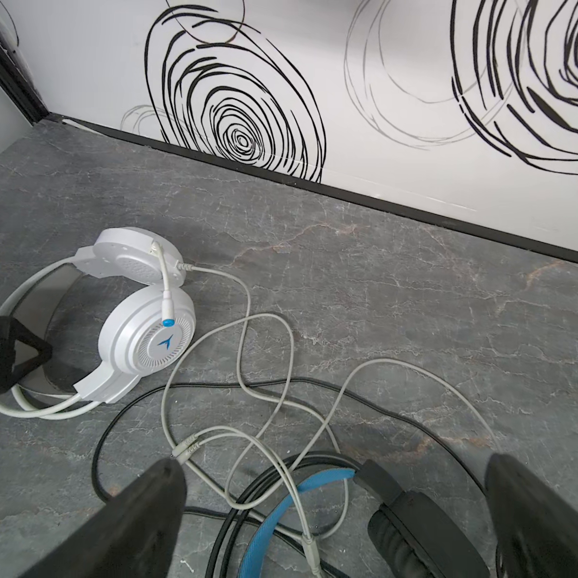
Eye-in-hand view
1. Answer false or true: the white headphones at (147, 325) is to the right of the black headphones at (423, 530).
false
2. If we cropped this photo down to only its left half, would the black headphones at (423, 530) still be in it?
no
